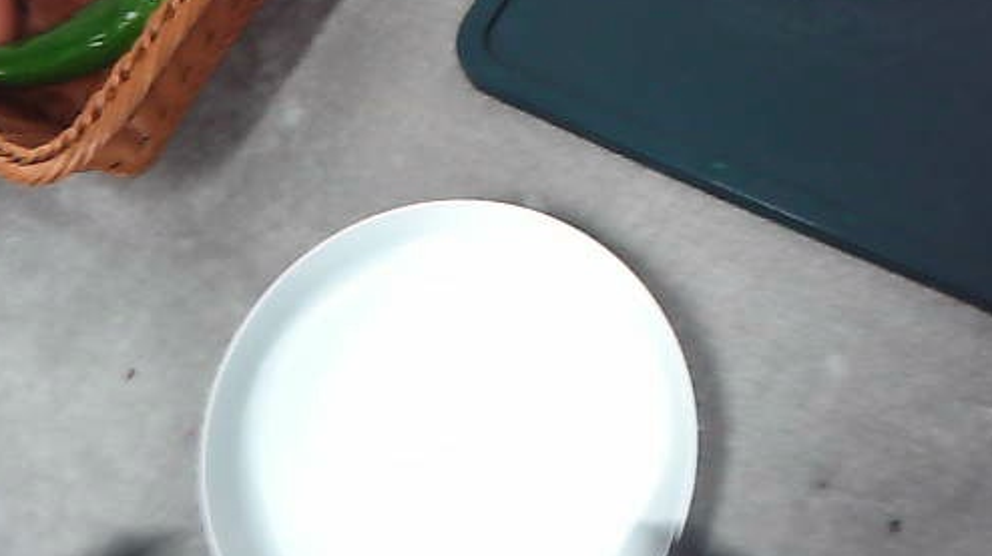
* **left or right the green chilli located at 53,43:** left
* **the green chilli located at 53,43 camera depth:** 42.0 centimeters
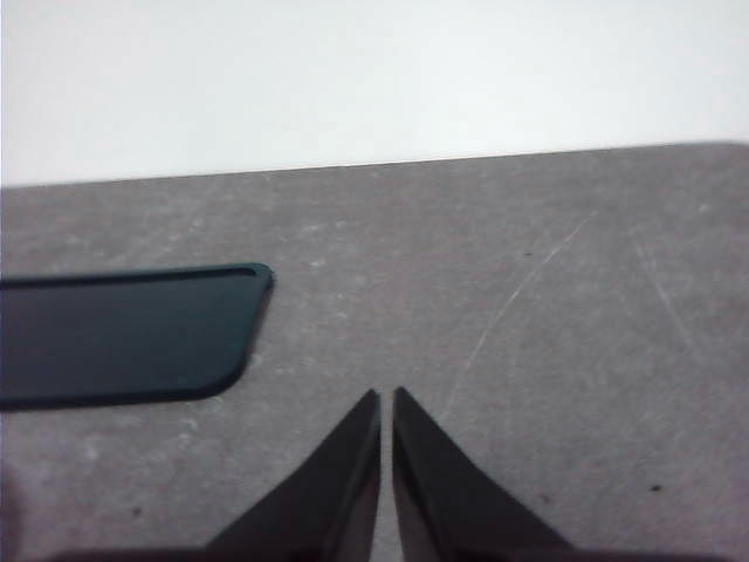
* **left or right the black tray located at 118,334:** left
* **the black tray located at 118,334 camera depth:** 38.9 centimeters
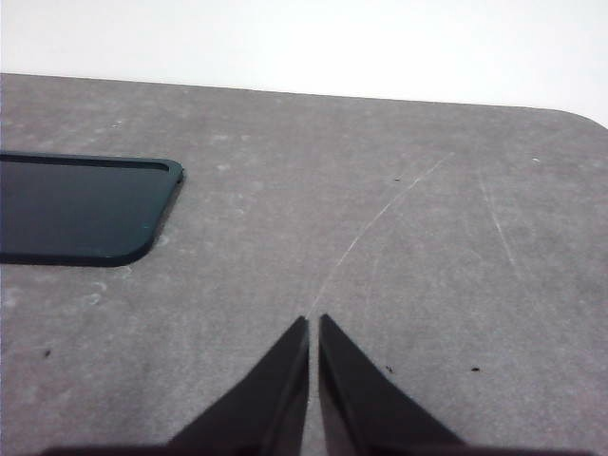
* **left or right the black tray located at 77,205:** left
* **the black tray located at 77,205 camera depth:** 36.4 centimeters
